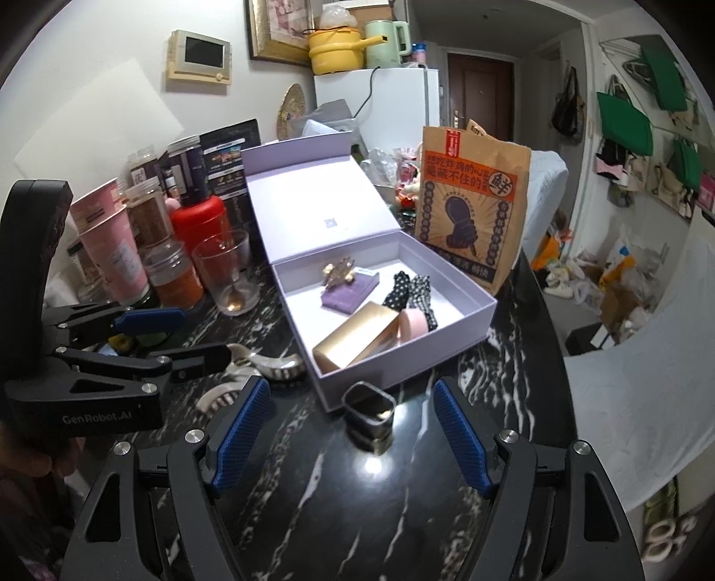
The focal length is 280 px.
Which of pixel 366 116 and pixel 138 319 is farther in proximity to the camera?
pixel 366 116

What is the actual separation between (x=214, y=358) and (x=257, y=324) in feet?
0.793

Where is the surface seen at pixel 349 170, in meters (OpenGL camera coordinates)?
(-0.005, 0.263, -0.495)

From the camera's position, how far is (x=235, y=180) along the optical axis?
460mm

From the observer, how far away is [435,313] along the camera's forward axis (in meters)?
0.366

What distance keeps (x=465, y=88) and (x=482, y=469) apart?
4111 mm

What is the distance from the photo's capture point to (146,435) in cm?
23.6

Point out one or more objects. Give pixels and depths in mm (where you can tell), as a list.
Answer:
- open lilac gift box (474, 320): 289 mm
- small dark square cap (370, 414)
- gold case (355, 336): 290 mm

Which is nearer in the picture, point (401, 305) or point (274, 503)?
point (274, 503)

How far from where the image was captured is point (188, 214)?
37.1 cm

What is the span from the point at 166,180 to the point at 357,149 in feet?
1.628

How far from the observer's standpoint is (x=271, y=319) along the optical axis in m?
0.387

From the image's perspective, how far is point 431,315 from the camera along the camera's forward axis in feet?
1.109

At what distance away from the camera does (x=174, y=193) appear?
43.2 centimetres

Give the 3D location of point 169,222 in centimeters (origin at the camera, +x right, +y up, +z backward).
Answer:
(-29.2, 13.2, -35.6)

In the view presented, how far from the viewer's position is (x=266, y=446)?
0.238m

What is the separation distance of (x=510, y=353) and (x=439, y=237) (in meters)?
0.202

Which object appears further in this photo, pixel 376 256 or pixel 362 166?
pixel 362 166
